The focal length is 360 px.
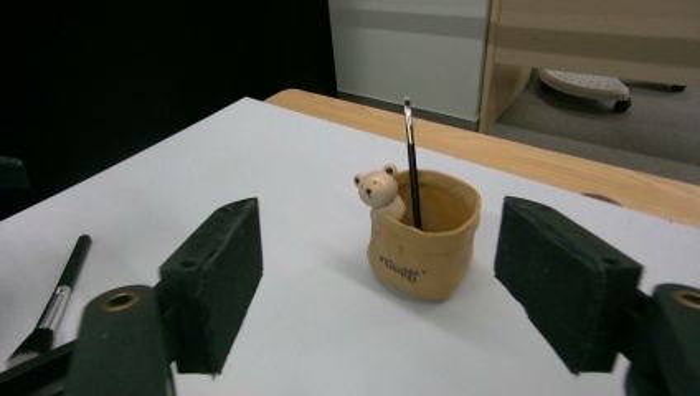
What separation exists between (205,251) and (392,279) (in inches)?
8.84

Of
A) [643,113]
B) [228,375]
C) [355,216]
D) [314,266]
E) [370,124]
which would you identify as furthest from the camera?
[643,113]

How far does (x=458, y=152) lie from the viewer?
1.516ft

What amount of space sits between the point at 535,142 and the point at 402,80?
638 millimetres

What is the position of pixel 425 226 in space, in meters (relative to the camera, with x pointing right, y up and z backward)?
(0.064, -0.025, -0.304)

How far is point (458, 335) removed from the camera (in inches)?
10.05

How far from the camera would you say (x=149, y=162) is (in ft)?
1.64

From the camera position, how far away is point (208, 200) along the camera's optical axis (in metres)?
0.41

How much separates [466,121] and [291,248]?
140.6cm

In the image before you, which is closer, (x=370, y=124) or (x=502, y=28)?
(x=370, y=124)

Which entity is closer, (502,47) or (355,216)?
(355,216)

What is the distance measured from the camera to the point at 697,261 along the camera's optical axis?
278mm

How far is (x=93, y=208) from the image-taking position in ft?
1.41

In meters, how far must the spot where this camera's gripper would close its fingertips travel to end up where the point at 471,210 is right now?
0.17

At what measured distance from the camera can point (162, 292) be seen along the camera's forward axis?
0.217 feet

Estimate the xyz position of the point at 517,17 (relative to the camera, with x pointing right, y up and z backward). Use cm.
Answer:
(59.3, 63.6, -125.5)

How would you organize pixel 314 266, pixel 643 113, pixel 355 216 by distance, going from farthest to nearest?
pixel 643 113
pixel 355 216
pixel 314 266

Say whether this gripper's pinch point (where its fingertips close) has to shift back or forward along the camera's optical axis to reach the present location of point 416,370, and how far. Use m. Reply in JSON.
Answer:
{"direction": "forward", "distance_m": 0.128}

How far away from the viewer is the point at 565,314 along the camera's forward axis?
7.5 centimetres

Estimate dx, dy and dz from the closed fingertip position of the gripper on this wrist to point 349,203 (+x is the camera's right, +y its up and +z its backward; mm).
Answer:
(-9, 0, -271)

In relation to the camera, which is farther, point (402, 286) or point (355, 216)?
point (355, 216)

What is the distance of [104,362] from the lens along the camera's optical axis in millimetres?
50

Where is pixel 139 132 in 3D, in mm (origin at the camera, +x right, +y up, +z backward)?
(-732, 227, -1247)

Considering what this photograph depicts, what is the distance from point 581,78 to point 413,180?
1.81 meters

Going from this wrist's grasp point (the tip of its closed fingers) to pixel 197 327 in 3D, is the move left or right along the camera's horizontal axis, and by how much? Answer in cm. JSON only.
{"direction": "left", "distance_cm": 3.8}

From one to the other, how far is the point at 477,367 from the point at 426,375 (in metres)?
0.04

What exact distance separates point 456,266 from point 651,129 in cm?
173.2
